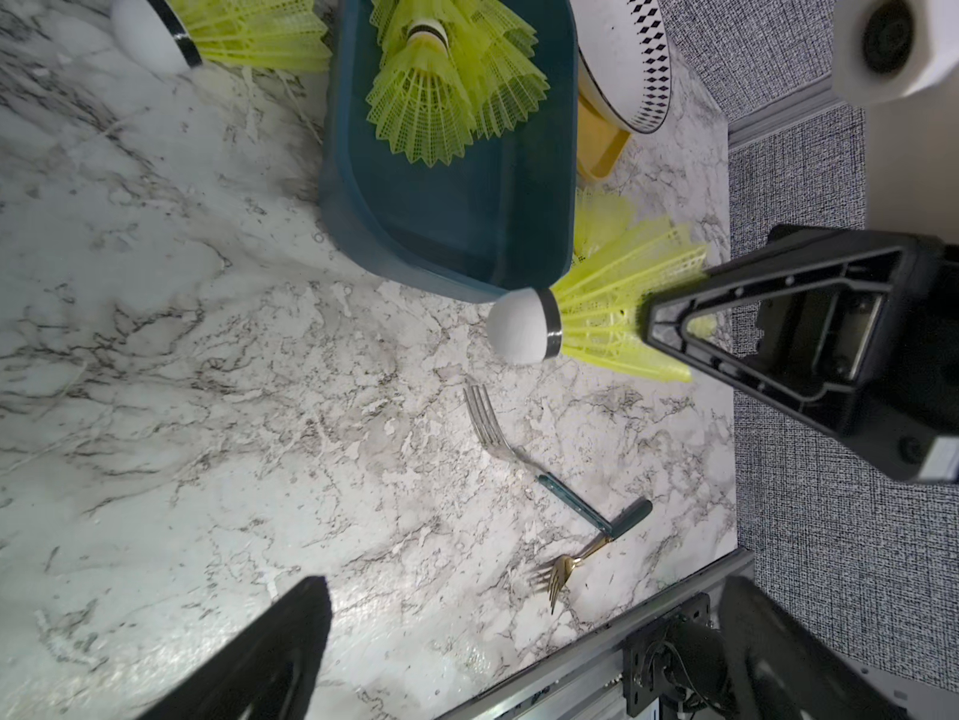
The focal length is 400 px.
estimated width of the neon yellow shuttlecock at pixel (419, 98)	6 cm.
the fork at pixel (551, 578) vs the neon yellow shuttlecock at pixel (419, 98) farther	The fork.
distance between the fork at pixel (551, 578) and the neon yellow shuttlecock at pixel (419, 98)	35 cm.
